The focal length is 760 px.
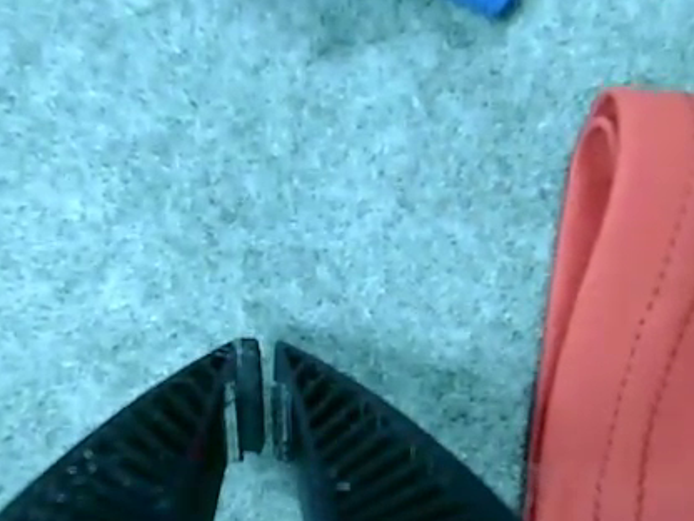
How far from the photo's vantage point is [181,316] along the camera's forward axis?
0.124 m

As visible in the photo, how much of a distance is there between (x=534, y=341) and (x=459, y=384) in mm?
14

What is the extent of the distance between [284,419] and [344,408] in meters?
0.011

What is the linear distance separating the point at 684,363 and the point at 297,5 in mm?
80

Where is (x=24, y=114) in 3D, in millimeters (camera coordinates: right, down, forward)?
(-53, -24, 121)

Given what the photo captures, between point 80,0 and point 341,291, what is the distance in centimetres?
6.3

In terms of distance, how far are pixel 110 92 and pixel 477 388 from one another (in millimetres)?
76

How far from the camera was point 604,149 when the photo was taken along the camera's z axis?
11.2cm

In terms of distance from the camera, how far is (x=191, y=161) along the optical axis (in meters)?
0.121

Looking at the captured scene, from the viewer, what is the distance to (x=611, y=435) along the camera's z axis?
119 mm

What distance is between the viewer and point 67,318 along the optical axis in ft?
0.408

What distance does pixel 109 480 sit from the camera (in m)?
0.093

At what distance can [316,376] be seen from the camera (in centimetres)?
11.5

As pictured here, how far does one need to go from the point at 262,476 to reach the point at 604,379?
0.056 m

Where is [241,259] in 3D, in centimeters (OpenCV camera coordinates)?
(-1.7, 0.0, 12.3)

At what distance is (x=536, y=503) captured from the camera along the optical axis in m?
0.123

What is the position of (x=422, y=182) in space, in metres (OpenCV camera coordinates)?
(0.012, -0.012, 0.122)

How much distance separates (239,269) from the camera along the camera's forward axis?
12.3cm
